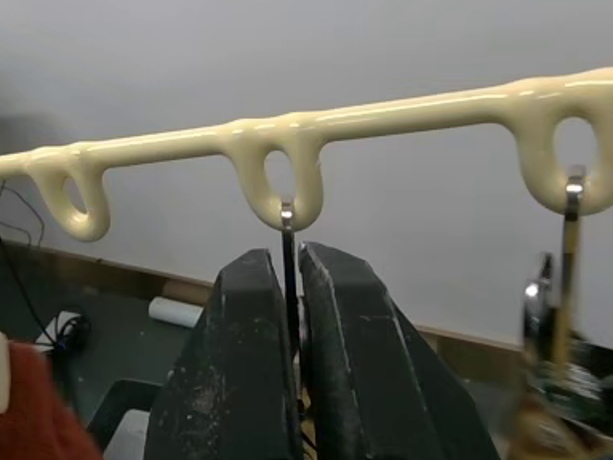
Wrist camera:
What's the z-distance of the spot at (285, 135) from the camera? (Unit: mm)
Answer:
Looks like 108 mm.
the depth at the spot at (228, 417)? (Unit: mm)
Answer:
The spot at (228, 417) sits about 64 mm away.
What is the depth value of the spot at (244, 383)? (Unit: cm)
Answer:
6.7 cm or so.
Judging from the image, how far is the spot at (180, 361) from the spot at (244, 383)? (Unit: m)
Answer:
0.011 m
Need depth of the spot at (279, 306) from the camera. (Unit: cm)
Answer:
About 8.0 cm.
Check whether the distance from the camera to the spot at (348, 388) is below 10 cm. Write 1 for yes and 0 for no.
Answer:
1
